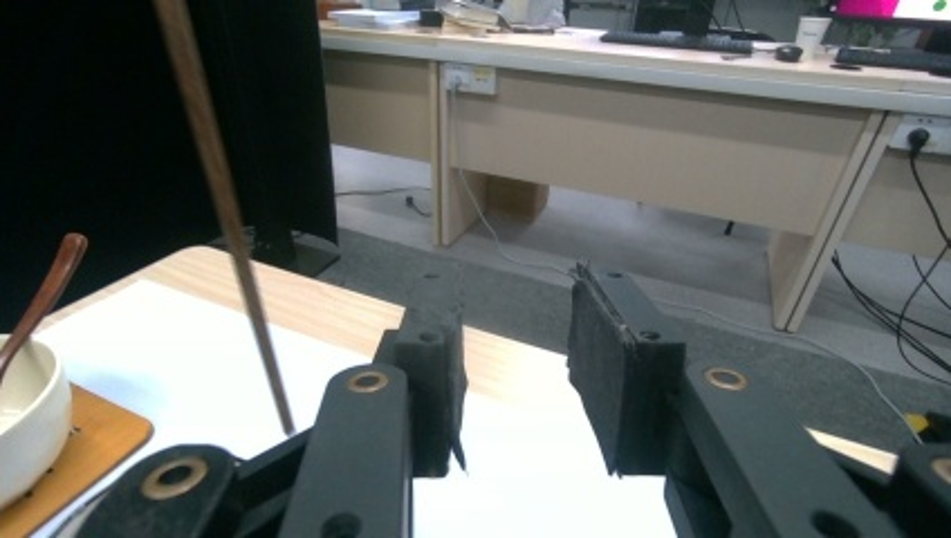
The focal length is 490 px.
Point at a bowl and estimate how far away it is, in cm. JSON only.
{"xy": [37, 431], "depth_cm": 26.8}
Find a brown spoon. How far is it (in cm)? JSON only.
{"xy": [70, 252], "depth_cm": 33.0}
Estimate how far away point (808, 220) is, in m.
1.350
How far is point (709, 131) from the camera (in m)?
1.323
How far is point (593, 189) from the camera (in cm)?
155.6
